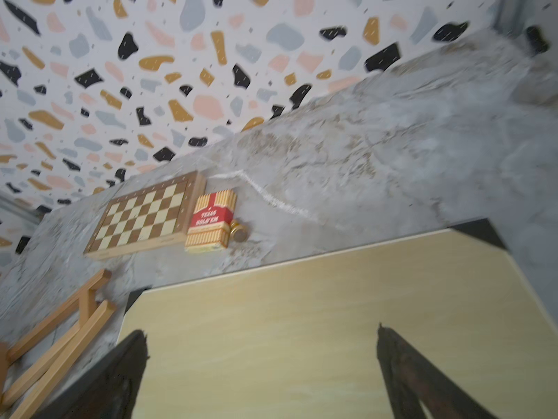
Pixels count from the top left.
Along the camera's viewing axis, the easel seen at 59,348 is 34.2 centimetres out.
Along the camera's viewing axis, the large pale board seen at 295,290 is 26.6 centimetres out.
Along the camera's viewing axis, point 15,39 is 36.3 centimetres out.
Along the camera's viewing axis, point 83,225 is 54.2 centimetres out.
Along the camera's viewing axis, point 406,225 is 26.1 centimetres out.
